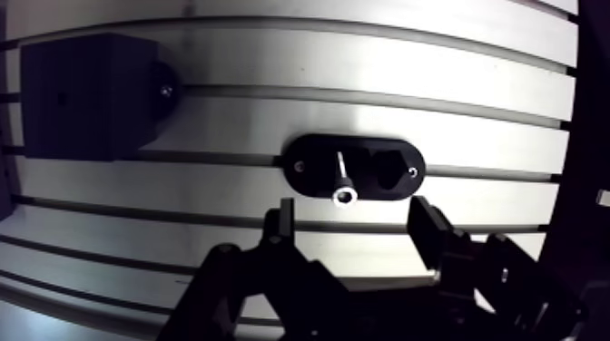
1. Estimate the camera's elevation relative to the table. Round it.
0.25 metres
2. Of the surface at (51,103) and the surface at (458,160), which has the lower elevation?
The surface at (458,160)
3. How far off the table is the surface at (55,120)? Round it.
0.07 metres
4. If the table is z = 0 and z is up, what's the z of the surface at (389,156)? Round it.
0.02 metres
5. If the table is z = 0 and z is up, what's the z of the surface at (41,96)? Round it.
0.07 metres
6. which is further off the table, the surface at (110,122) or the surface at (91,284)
The surface at (110,122)
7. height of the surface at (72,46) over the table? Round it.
0.07 metres
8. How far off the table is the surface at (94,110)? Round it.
0.07 metres
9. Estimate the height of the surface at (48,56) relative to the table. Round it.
0.07 metres
